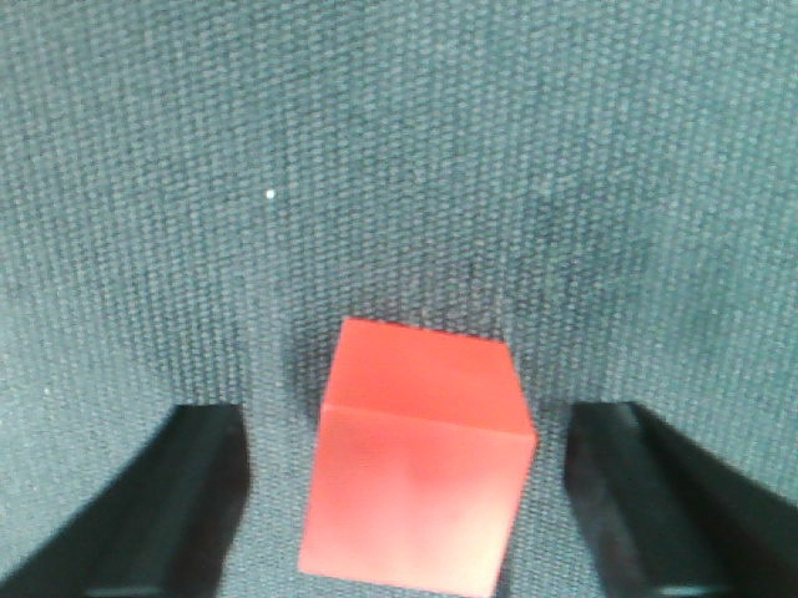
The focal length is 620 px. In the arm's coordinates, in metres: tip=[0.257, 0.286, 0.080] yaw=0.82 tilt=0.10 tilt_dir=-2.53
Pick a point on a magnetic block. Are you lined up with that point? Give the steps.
Magnetic block: at (418, 467)
Where the gripper would land: (398, 432)
Gap right in the picture ≈ 0.004 m
Gap up in the picture ≈ 0.007 m, after correcting for the viewing angle (in raw pixels, the point is below the landing spot)
Picture right, in the arm's axes = (cos(yaw), sin(yaw)) = (cos(0.82), sin(0.82)) = (0.682, 0.731)
Picture up, in the arm's axes = (-sin(yaw), cos(yaw)) = (-0.731, 0.682)
Move = gap right · picture right + gap up · picture up = 0.004 · (0.682, 0.731) + 0.007 · (-0.731, 0.682) = (-0.002, 0.008) m
New position = tip + move = (0.257, 0.286) + (-0.002, 0.008) = (0.255, 0.294) m
Distance to move = √((-0.002)² + 0.008²) = 0.008 m
Lined up (within 0.02 m)? 0.008 < 0.02, so yes
